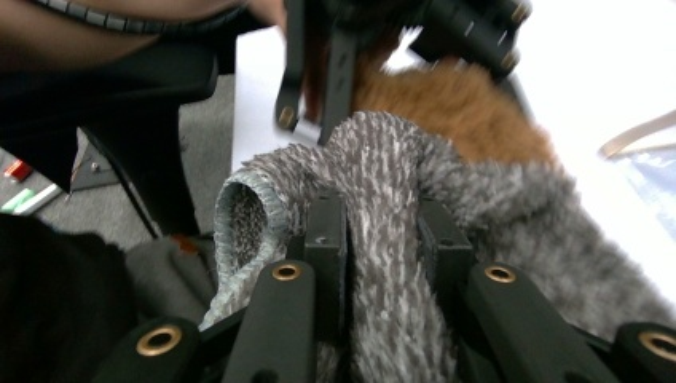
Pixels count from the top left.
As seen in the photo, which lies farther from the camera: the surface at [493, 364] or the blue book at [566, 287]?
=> Not in frame.
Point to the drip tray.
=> Not in view.
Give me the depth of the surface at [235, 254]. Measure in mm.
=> About 126 millimeters.
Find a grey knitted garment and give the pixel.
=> [383, 240]
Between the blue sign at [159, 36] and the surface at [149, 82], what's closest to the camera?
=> Not in frame.
